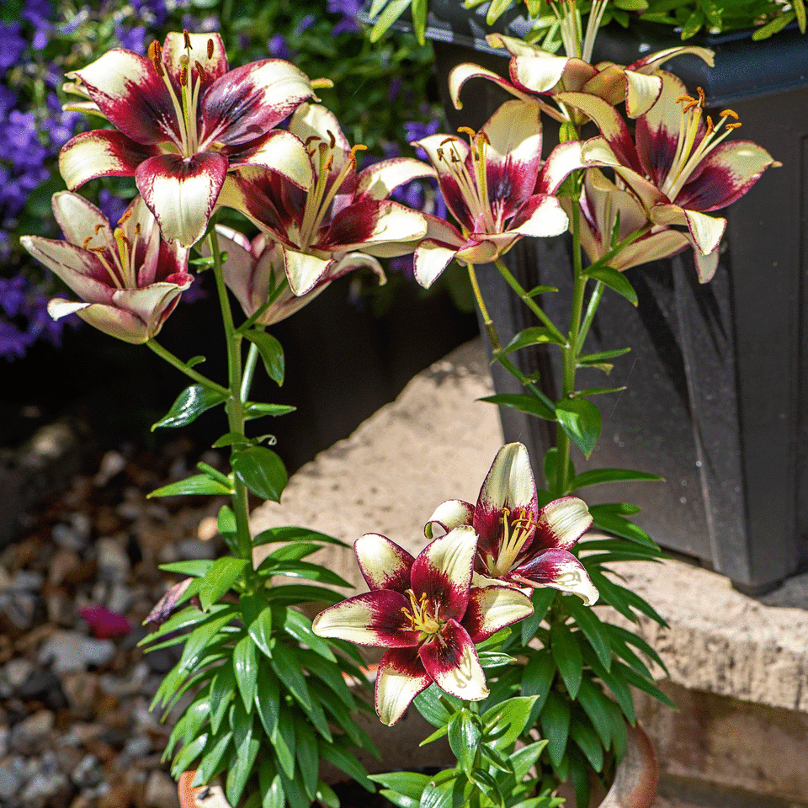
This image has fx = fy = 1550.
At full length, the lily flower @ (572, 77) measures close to 15.1 centimeters.
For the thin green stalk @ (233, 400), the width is 1.0 centimeters.
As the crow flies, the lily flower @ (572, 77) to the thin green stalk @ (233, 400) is 28.3 centimeters.
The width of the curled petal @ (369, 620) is 2.8 centimeters.
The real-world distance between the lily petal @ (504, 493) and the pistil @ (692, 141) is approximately 22.9 centimeters.
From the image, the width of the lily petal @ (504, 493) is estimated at 3.3 centimeters.
